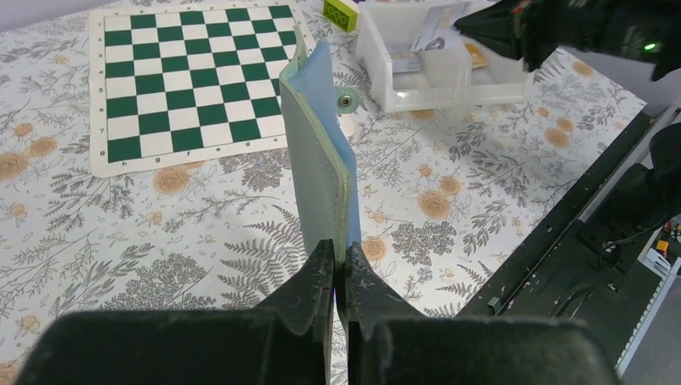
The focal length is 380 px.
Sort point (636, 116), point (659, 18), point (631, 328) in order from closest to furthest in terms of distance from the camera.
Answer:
point (659, 18) → point (631, 328) → point (636, 116)

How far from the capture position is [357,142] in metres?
0.519

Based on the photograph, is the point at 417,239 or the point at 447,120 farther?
the point at 447,120

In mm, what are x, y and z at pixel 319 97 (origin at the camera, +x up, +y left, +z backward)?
(38, 8, -151)

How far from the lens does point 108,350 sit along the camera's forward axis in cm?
3.2

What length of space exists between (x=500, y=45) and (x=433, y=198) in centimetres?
19.1

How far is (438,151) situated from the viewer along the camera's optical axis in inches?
20.87

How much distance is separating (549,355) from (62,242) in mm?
474

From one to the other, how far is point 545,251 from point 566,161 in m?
0.170

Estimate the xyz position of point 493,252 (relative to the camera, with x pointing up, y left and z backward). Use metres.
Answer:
(-0.073, -0.186, -0.452)

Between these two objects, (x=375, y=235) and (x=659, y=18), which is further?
(x=375, y=235)

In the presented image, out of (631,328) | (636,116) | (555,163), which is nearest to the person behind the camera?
(631,328)

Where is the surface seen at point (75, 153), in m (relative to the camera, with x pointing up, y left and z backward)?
(0.046, 0.318, -0.450)

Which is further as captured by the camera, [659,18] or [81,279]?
[81,279]

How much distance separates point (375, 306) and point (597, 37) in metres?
0.384

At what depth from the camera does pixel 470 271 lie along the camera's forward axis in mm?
433

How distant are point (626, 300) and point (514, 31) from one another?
34.0 centimetres

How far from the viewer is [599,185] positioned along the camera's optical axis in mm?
540

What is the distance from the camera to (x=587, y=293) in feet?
1.426

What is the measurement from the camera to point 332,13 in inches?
25.80

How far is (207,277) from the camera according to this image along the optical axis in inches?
15.33

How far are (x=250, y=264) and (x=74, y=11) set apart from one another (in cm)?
51.8

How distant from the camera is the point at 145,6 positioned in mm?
620
